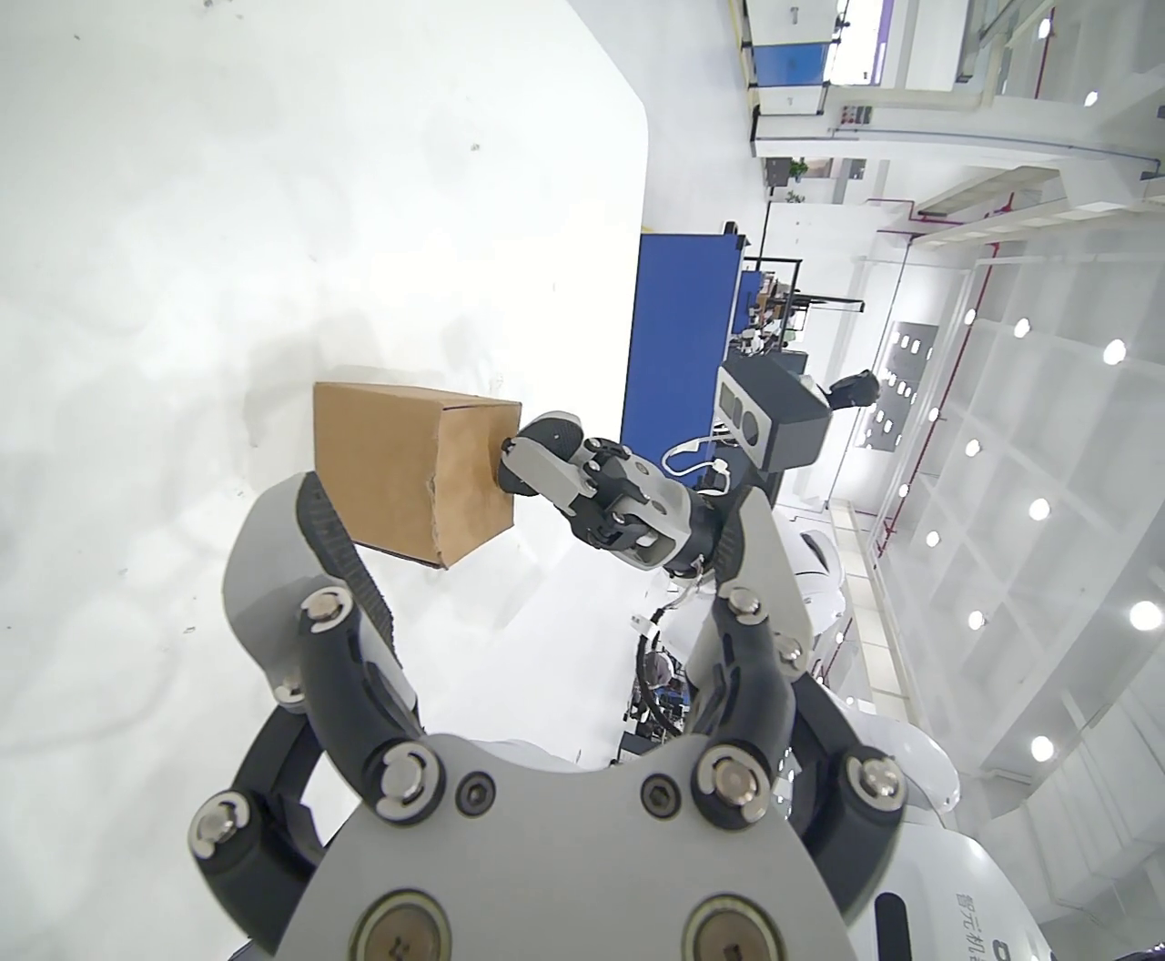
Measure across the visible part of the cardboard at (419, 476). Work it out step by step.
Physical span ≈ 9.6 cm
Opposite edges: (316, 469), (496, 482)
Span in the image = √((496 − 316)² + (482 − 469)²) = 180 px
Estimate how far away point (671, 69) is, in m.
2.711
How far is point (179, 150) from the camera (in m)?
0.145
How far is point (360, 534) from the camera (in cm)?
22.9
